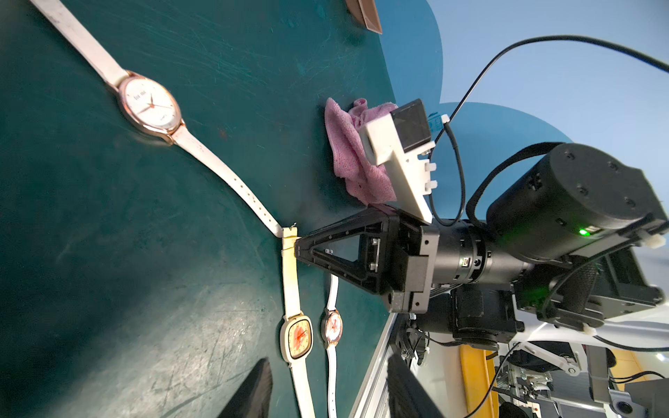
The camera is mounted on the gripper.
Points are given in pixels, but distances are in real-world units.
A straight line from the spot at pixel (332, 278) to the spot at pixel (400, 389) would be 17 cm long.
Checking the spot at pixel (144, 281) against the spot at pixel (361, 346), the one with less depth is the spot at pixel (144, 281).
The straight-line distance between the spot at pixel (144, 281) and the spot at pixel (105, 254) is 2 cm.
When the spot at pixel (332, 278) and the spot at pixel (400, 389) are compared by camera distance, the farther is the spot at pixel (332, 278).
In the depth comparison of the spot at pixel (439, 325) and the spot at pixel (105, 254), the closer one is the spot at pixel (105, 254).
